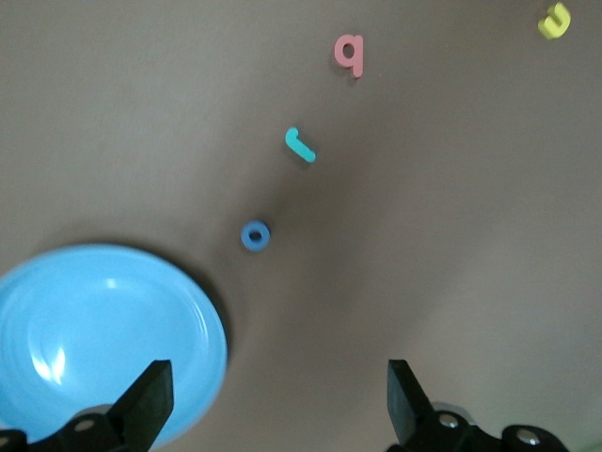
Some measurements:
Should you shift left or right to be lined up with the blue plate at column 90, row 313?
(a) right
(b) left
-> b
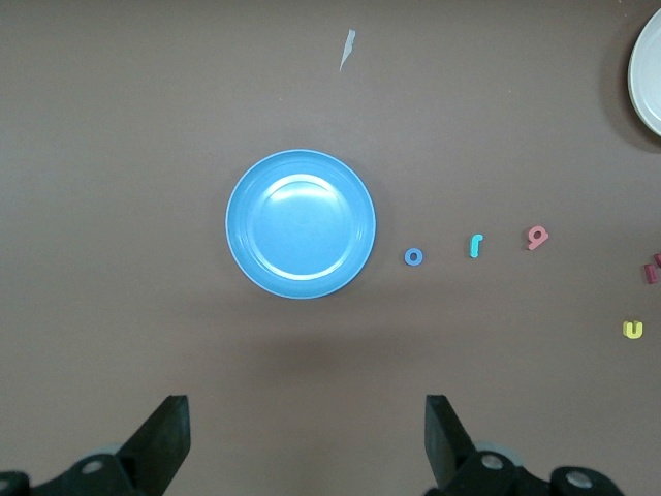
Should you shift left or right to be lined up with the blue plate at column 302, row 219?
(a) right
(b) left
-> b
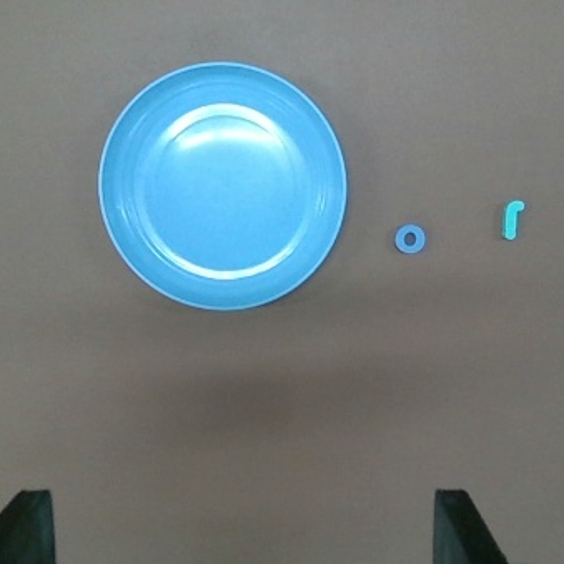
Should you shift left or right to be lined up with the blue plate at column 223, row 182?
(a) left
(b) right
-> a
